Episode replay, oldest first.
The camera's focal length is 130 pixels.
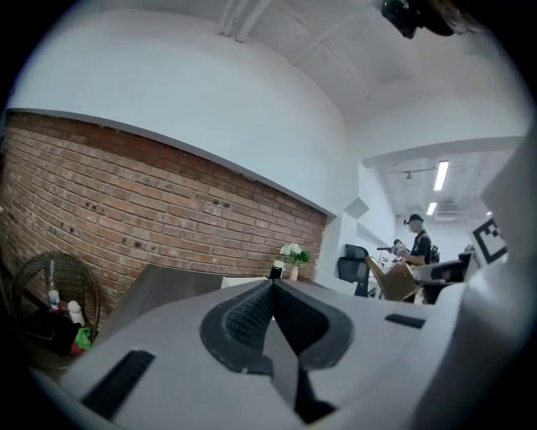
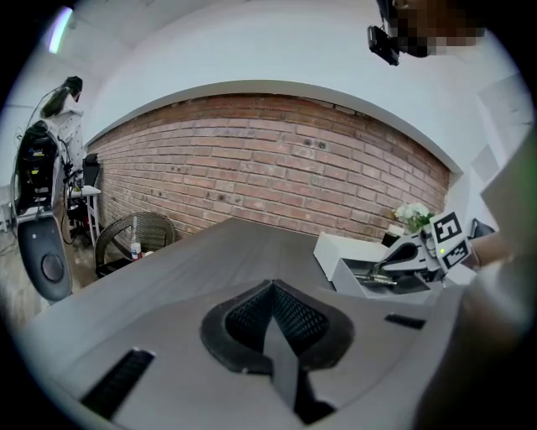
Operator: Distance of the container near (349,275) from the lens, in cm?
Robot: About 20.1 cm.
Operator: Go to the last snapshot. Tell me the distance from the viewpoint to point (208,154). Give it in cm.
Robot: About 62.4 cm.
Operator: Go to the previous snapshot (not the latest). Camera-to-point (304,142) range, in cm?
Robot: About 98.8 cm.
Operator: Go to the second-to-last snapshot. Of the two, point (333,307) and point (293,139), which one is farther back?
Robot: Point (293,139).
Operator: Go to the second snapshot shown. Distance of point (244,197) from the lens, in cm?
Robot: About 63.6 cm.
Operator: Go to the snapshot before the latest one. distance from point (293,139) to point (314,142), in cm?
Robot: About 28.3 cm.
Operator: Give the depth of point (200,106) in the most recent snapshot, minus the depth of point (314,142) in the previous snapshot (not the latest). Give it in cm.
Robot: -48.5 cm.
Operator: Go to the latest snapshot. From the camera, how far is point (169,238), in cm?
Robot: About 59.7 cm.
